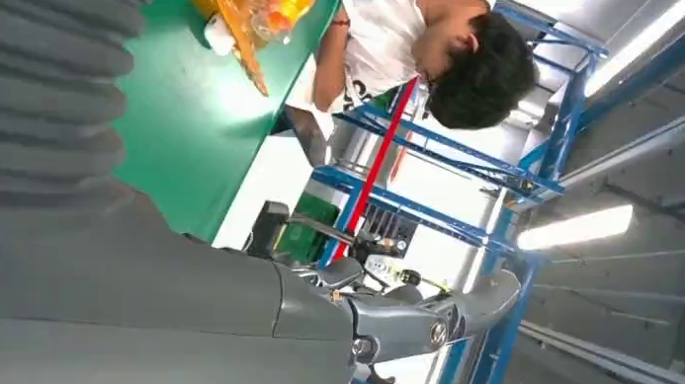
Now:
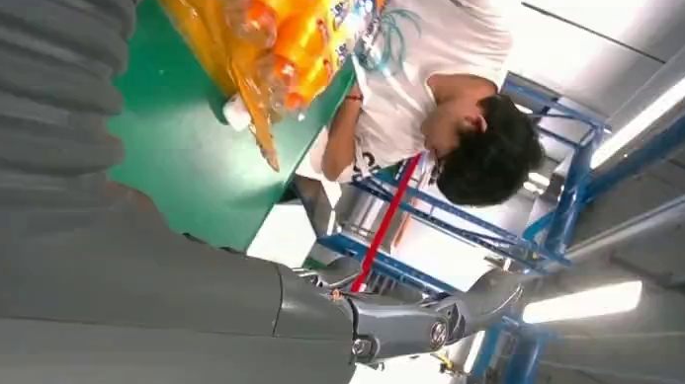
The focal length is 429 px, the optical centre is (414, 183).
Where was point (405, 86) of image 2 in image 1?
[393, 7]
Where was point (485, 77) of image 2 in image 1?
out of view
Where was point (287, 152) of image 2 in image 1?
[275, 81]
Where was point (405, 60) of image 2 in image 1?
out of view
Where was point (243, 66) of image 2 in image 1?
out of view
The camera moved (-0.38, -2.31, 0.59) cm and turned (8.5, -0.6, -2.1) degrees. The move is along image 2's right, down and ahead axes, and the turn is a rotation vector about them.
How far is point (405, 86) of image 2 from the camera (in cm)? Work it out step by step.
In image 1: (393, 7)
Lens distortion: small
Without the rotation = (393, 7) rotated by (-8.5, 0.6, 2.1) degrees = (403, 77)
Disparity in y = 77 - 86 = -9 px, too small to triangulate
Depth: about 95.8 cm
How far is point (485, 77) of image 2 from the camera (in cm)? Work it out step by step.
In image 1: out of view, so can't triangulate
Depth: about 91.6 cm
